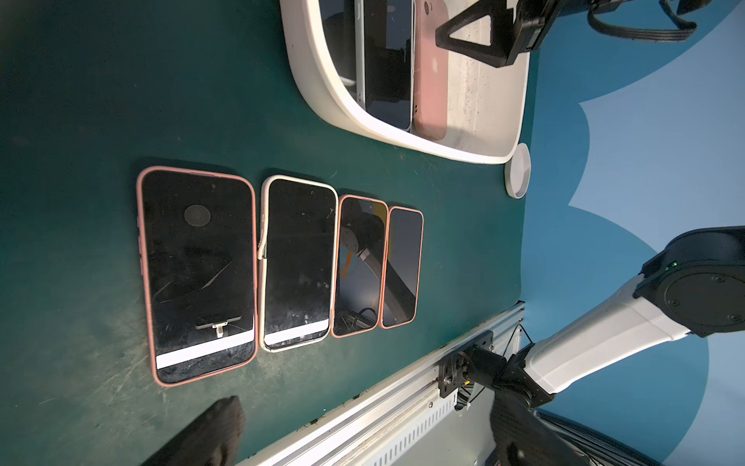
**tool tip to the pink-cased phone at x=430, y=57, in tool frame
Options: right by 0.075 meters, down by 0.138 meters, forward by 0.313 meters | left by 0.075 meters, up by 0.138 meters, forward by 0.313 meters | left by 0.075 meters, down by 0.138 meters, forward by 0.313 meters | right by 0.075 meters, up by 0.138 meters, forward by 0.313 meters**
right by 0.075 meters, up by 0.138 meters, forward by 0.313 meters

